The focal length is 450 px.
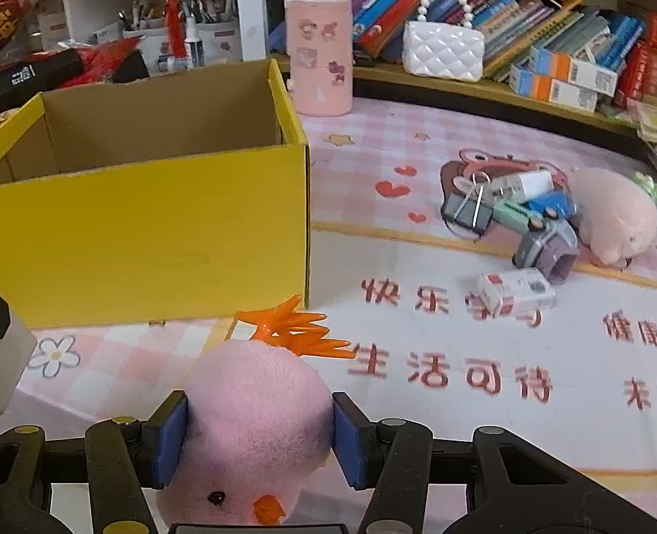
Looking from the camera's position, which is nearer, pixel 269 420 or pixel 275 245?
pixel 269 420

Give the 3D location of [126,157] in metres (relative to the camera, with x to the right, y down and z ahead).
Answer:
(-0.195, -0.112, 0.399)

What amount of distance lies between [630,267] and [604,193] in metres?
0.08

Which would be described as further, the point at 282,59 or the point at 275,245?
the point at 282,59

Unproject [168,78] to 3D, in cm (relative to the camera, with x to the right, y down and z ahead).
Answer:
(-14.0, -17.4, 36.2)

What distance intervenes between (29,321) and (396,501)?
0.28m

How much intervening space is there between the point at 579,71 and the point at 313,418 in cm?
69.7

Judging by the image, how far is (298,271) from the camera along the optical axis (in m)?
0.27

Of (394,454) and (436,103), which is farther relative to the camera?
(436,103)

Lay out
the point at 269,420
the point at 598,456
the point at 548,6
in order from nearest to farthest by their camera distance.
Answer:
the point at 269,420
the point at 598,456
the point at 548,6

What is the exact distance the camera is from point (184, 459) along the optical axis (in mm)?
107

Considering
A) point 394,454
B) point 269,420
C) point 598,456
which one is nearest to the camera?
point 394,454

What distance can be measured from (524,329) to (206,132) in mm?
321

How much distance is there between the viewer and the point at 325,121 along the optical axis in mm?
562

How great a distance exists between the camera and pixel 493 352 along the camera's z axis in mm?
272

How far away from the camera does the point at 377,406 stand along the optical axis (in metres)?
0.24

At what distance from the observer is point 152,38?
0.74 metres

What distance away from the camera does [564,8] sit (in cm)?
55.2

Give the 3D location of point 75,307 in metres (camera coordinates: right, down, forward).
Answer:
(-0.162, 0.024, 0.253)

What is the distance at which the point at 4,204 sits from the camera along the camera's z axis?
0.20 m

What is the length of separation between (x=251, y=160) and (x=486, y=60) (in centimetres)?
58.6

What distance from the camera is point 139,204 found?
0.22m

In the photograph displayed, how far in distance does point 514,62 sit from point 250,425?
0.72 meters
